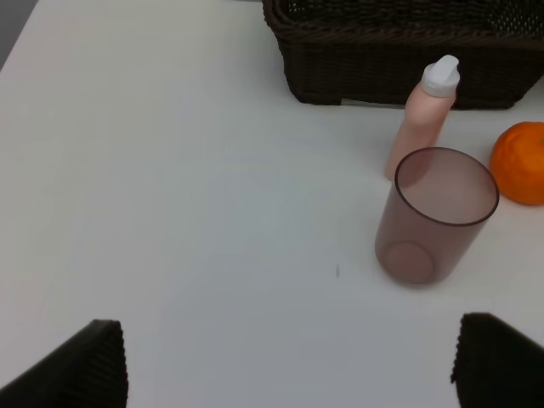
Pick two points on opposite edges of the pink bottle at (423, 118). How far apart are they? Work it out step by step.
Actual span ≈ 3.2 cm
Opposite edges: (404, 110), (441, 126)
Span in pixels = √((441 − 404)² + (126 − 110)²) = 40 px
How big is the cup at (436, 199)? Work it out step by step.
Actual span ≈ 10.6 cm
Opposite edges: (387, 270), (468, 156)
Span in pixels = √((468 − 387)² + (270 − 156)²) = 140 px
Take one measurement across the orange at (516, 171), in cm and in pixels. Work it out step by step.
Actual span ≈ 6.8 cm
Opposite edges: (516, 124), (516, 201)
Span in pixels = 201 − 124 = 77 px
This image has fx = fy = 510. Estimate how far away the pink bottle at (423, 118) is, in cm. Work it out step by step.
Distance = focal length × actual span / span in pixels = 510 × 3.2 / 40 = 40.8 cm
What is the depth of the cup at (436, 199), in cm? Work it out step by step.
Distance = focal length × actual span / span in pixels = 510 × 10.6 / 140 = 38.6 cm
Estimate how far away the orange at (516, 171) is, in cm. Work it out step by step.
Distance = focal length × actual span / span in pixels = 510 × 6.8 / 77 = 45.0 cm
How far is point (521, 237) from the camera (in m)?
0.445
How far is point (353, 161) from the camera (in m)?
0.486
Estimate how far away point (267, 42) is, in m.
0.581
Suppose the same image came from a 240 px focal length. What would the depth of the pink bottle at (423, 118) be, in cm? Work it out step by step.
Distance = focal length × actual span / span in pixels = 240 × 3.2 / 40 = 19.2 cm
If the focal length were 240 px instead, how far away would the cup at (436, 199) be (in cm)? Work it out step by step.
Distance = focal length × actual span / span in pixels = 240 × 10.6 / 140 = 18.2 cm
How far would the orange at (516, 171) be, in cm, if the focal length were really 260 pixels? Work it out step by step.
Distance = focal length × actual span / span in pixels = 260 × 6.8 / 77 = 23.0 cm
